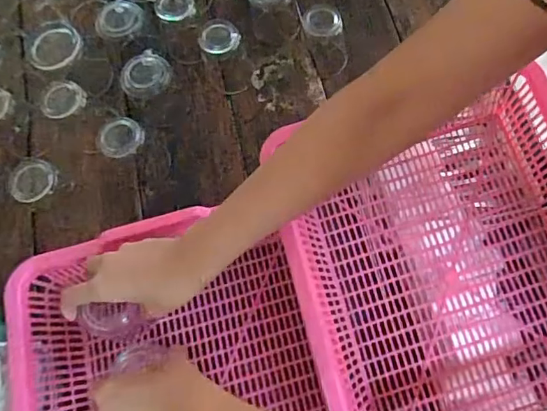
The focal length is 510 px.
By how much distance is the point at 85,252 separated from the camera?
1.896 feet

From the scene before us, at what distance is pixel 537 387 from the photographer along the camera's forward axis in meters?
0.521

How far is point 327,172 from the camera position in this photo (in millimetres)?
415

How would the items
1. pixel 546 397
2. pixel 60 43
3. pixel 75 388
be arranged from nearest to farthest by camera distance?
1. pixel 546 397
2. pixel 75 388
3. pixel 60 43

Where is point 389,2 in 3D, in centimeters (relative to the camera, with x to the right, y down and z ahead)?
(18.3, -32.0, 75.0)

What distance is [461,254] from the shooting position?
56.0 cm

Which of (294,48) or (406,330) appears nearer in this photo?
(406,330)

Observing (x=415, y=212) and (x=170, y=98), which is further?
(x=170, y=98)

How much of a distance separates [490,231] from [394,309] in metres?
0.143

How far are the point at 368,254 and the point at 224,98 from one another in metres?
0.306

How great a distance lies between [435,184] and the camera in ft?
1.940

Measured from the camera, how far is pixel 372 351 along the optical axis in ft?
1.855

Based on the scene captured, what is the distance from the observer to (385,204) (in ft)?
1.953

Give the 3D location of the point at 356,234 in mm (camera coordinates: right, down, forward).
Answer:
(100, 32, 592)

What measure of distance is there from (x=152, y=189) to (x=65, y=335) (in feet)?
0.659

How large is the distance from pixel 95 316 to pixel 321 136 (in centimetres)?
29.8

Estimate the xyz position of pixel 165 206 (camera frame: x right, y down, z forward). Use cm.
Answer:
(-14.0, -0.2, 72.2)

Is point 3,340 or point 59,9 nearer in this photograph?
point 3,340

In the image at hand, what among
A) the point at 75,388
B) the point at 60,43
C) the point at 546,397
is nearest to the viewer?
the point at 546,397

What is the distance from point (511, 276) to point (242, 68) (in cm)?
45.3

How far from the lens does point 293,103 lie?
715 millimetres

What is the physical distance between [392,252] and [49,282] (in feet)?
1.236

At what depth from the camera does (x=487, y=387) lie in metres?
0.532
